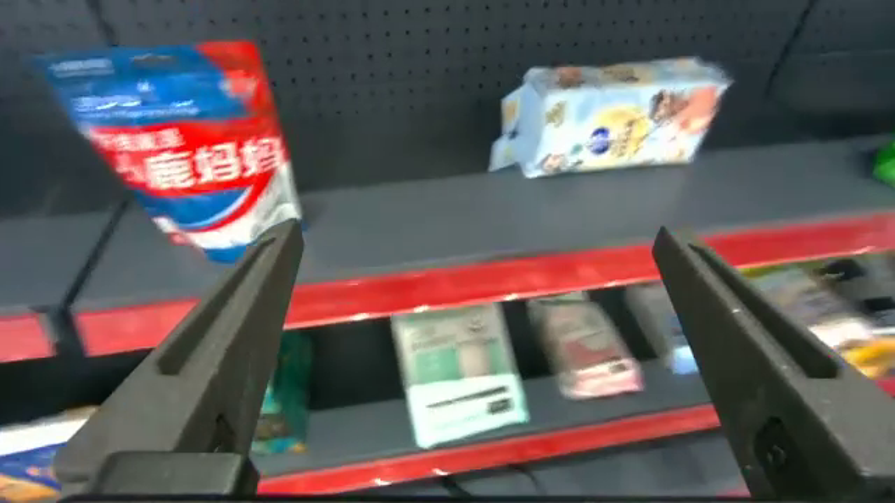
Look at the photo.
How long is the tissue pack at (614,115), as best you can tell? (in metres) Tip to tip, the tissue pack at (614,115) measures about 0.237 m.
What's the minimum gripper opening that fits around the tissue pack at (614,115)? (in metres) Measured across, the tissue pack at (614,115) comes to 0.109 m.
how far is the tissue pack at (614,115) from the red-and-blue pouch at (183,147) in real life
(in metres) The tissue pack at (614,115) lies at a distance from the red-and-blue pouch at (183,147) of about 0.401 m.
